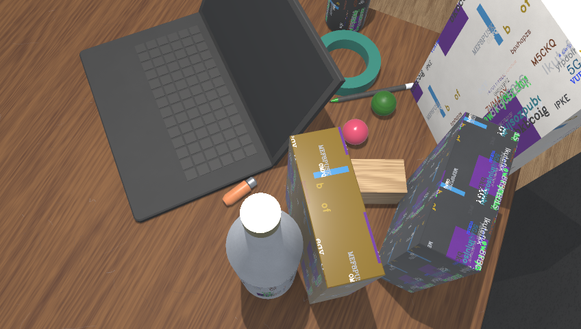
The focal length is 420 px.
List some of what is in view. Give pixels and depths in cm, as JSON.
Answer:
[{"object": "box", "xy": [329, 216], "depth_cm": 39.4}, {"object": "laptop", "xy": [208, 98], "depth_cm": 66.9}]

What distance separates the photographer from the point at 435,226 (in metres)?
0.396

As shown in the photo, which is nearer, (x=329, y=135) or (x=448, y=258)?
(x=448, y=258)

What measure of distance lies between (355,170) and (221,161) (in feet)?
0.655

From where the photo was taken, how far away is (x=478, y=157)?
16.70 inches

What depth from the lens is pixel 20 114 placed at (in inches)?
26.09

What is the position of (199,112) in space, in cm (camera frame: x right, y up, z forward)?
(-14.3, 8.3, 66.1)

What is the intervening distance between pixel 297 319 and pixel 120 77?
465 millimetres

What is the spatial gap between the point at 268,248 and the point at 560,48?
0.327m

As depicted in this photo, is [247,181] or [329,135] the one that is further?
[247,181]

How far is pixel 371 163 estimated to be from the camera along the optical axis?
59.0 cm

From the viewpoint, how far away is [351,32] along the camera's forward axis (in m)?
0.713

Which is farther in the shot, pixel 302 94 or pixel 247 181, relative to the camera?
pixel 247 181

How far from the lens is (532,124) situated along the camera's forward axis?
17.85 inches

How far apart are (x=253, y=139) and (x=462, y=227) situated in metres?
0.346

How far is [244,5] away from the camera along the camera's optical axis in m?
0.616

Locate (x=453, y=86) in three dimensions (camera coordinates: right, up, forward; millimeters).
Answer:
(224, 108, 577)

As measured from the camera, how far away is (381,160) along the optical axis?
592 mm
